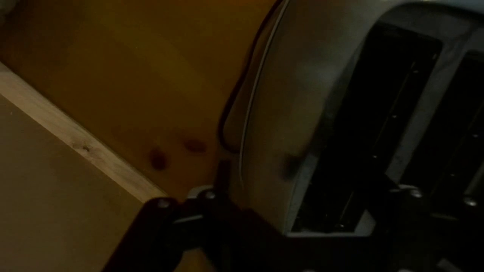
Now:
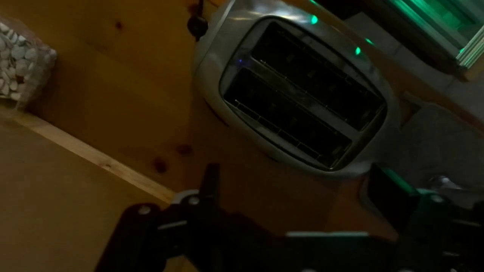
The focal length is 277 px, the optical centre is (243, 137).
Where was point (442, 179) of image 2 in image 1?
out of view
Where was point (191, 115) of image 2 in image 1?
[215, 103]
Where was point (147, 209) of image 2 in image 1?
on the gripper
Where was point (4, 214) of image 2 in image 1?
out of view
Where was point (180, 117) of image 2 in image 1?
[201, 102]
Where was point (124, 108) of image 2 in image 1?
[123, 72]
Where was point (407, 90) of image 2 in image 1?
out of view
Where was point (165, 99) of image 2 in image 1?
[184, 73]
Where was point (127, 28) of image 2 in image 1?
out of view
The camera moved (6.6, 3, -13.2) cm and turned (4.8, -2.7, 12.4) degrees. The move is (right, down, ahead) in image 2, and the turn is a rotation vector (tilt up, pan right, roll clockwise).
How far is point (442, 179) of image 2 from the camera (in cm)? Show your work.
Match in image 1: out of view, so can't triangulate
Estimated depth ~ 47.2 cm
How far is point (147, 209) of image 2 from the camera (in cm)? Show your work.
Match in image 1: it moves with the camera, so can't triangulate
Estimated depth ~ 10.7 cm
